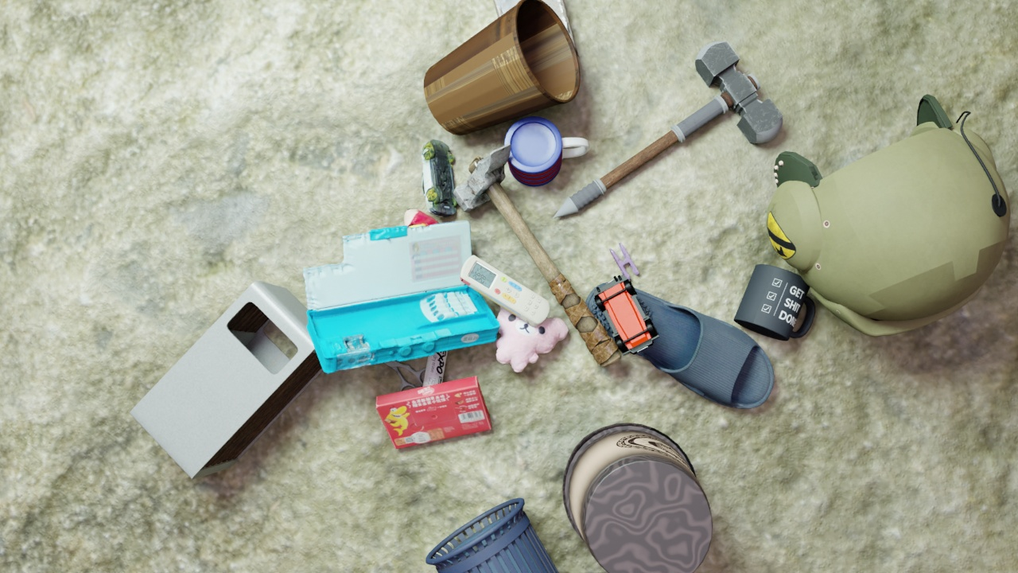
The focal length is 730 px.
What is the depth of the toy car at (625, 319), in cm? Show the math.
Edge pixels: (614, 278), (650, 345)
True size ≈ 9.4 cm
Apparent size = sqrt((650 - 614)^2 + (345 - 278)^2) = 76 px
Distance from the camera = focal length * true size / apparent size = 730 * 9.4 / 76 = 90.3 cm
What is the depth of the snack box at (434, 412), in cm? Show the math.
Edge pixels: (383, 423), (484, 403)
True size ≈ 13.5 cm
Apparent size = sqrt((484 - 383)^2 + (423 - 403)^2) = 103 px
Distance from the camera = focal length * true size / apparent size = 730 * 13.5 / 103 = 95.7 cm
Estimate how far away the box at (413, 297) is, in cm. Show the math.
Edge pixels: (310, 337), (483, 298)
True size ≈ 22.5 cm
Apparent size = sqrt((483 - 310)^2 + (337 - 298)^2) = 177 px
Distance from the camera = focal length * true size / apparent size = 730 * 22.5 / 177 = 92.8 cm
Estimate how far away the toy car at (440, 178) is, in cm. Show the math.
Edge pixels: (436, 139), (441, 216)
True size ≈ 10.6 cm
Apparent size = sqrt((441 - 436)^2 + (216 - 139)^2) = 77 px
Distance from the camera = focal length * true size / apparent size = 730 * 10.6 / 77 = 100.5 cm
